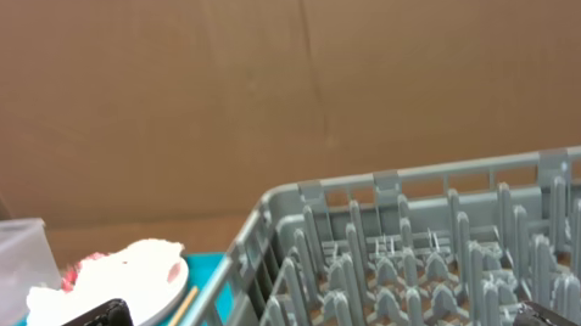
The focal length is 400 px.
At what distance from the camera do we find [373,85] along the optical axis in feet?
1.897

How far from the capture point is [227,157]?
69.3cm

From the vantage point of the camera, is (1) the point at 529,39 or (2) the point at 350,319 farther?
(1) the point at 529,39

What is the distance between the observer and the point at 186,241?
665mm

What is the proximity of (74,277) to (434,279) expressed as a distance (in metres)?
0.453

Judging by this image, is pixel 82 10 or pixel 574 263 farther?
pixel 82 10

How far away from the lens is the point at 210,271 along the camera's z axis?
54.1 cm

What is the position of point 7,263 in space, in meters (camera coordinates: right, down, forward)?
(-0.359, 0.129, 0.524)

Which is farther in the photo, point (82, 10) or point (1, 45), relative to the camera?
point (1, 45)

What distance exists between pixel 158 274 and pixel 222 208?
0.234 m

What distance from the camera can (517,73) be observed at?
516 mm

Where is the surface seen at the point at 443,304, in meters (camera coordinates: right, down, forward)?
(0.146, 0.135, 0.360)

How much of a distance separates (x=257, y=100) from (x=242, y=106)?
0.028m

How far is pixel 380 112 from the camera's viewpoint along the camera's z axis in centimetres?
58.9

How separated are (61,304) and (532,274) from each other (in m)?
0.532

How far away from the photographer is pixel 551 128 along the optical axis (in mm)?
525

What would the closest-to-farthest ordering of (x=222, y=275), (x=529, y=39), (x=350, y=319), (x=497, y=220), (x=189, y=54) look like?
(x=350, y=319) → (x=222, y=275) → (x=497, y=220) → (x=529, y=39) → (x=189, y=54)

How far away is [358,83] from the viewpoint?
0.583 m

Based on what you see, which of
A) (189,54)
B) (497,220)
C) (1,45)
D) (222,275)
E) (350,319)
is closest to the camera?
(350,319)

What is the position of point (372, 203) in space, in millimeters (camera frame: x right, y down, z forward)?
(102, 51, 487)

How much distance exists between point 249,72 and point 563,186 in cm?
45.3

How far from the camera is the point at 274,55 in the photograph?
604 mm

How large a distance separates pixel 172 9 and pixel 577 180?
1.967ft
